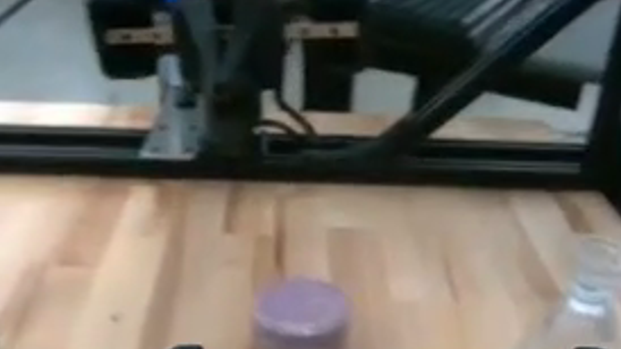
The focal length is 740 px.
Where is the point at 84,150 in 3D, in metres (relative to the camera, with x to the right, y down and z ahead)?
(-0.213, -0.021, 0.702)

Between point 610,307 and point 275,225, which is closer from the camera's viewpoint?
point 610,307

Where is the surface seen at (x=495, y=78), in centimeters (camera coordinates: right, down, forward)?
(16.4, -8.5, 66.1)

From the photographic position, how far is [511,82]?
2.957ft

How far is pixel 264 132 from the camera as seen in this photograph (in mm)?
727

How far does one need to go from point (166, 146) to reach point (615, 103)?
421mm

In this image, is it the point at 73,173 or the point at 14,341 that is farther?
the point at 73,173

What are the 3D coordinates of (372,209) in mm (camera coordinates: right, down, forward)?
(56, 32, 660)

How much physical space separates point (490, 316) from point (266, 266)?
0.572 feet

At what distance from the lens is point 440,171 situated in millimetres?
702

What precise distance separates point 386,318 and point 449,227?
150 millimetres

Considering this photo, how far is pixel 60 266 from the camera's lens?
21.99 inches

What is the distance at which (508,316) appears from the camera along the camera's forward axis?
0.52 m

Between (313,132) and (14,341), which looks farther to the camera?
(313,132)

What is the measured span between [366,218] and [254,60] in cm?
19.8

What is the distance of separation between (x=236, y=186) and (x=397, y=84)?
36.8cm

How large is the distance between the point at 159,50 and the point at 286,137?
0.23 m

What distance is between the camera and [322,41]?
52.4 cm

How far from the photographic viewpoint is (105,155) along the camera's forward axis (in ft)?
2.28

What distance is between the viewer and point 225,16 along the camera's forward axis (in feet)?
1.62

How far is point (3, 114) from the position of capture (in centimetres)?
83.1
